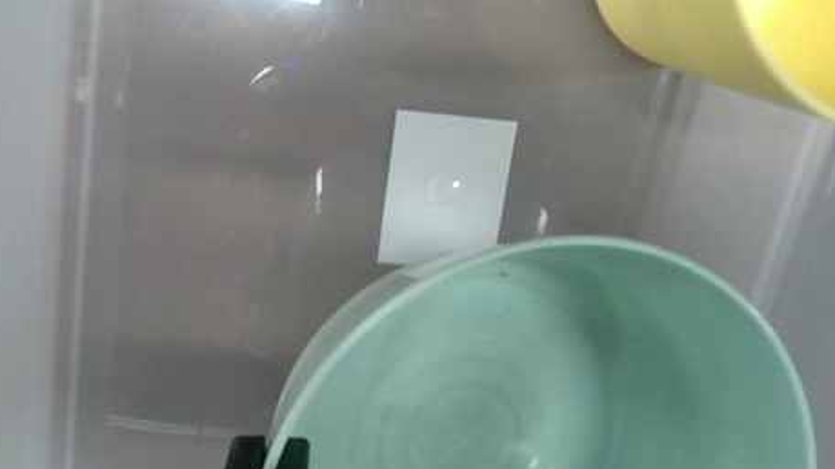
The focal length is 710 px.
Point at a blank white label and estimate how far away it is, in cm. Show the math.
Location: (446, 188)
Endpoints: (387, 184), (504, 200)
Apparent size = sqrt((504 - 387)^2 + (200 - 184)^2) = 118 px
True size ≈ 3.5 cm
Depth = focal length * true size / apparent size = 710 * 3.5 / 118 = 21.1 cm
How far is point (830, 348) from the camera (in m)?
0.22
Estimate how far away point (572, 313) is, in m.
0.18
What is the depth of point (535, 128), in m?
0.20
